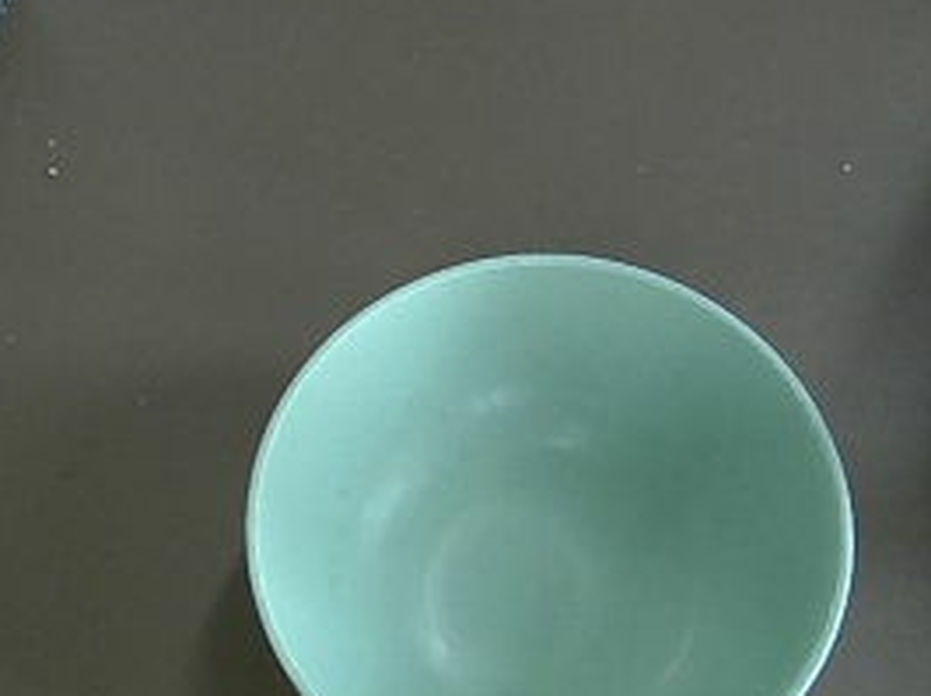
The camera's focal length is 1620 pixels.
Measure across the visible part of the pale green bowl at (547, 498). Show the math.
True size ≈ 13.4 cm
Edge pixels: (246, 536), (852, 536)
Size in pixels = 852 - 246 = 606 px
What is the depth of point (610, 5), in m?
0.481
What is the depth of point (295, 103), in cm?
48.1
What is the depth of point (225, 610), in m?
0.425
